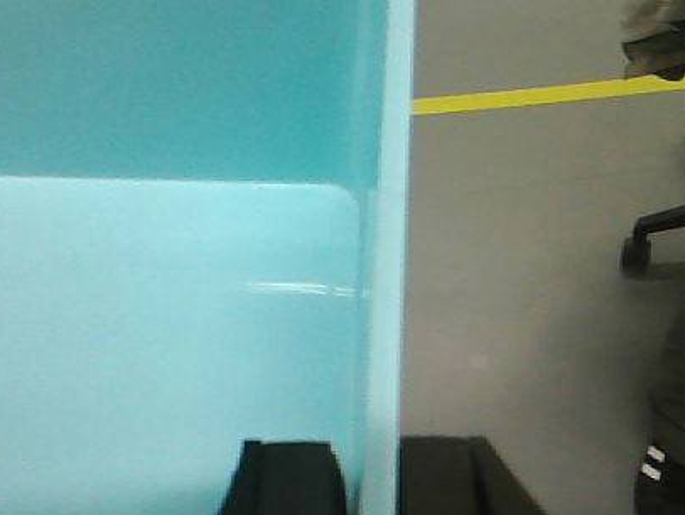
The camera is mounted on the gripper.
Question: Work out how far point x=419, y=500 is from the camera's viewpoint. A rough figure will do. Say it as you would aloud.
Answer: Ten centimetres

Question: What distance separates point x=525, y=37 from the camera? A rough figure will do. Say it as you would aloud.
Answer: Two hundred four centimetres

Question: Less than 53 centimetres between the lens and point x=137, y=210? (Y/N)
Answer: Y

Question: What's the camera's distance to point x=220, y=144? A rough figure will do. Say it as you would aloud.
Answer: Twenty-six centimetres

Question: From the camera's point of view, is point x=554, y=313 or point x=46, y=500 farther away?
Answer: Point x=554, y=313

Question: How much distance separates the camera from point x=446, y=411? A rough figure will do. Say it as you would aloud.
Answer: One hundred thirty-four centimetres

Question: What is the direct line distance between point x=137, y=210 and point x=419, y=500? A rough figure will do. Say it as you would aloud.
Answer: Nineteen centimetres

